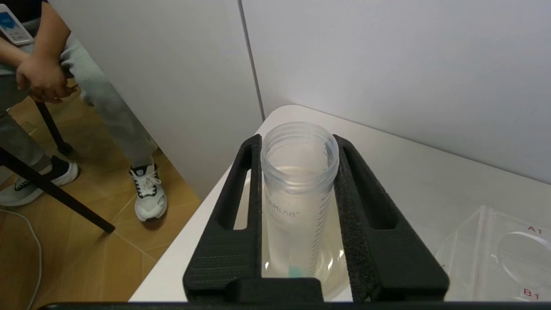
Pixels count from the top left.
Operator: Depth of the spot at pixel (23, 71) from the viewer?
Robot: 837 millimetres.
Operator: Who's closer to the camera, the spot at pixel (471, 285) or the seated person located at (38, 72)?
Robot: The spot at pixel (471, 285).
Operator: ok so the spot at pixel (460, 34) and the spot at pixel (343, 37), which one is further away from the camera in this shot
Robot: The spot at pixel (343, 37).
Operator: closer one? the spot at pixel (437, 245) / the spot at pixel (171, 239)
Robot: The spot at pixel (437, 245).
